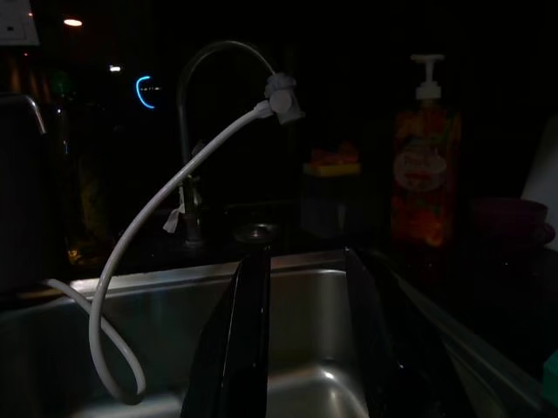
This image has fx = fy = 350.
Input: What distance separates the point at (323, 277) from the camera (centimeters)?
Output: The z-distance from the camera to the point at (323, 277) is 48.7 centimeters.
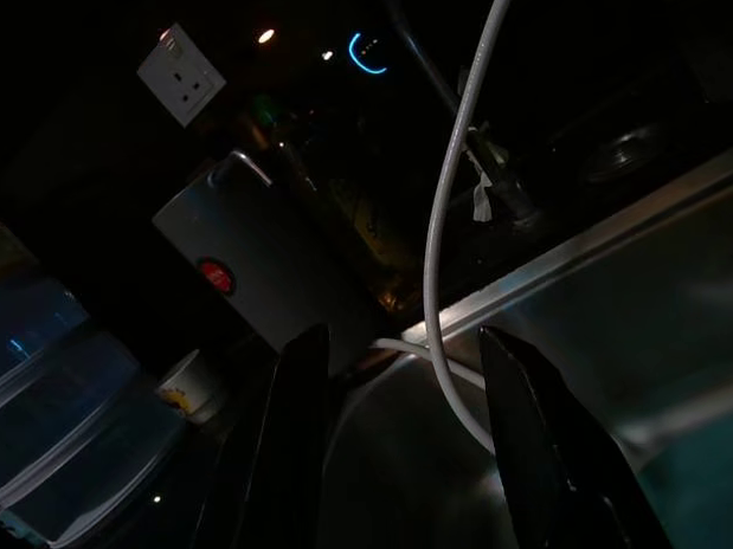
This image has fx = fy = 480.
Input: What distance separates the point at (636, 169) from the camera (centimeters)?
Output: The z-distance from the camera to the point at (636, 169) is 40.2 centimeters.
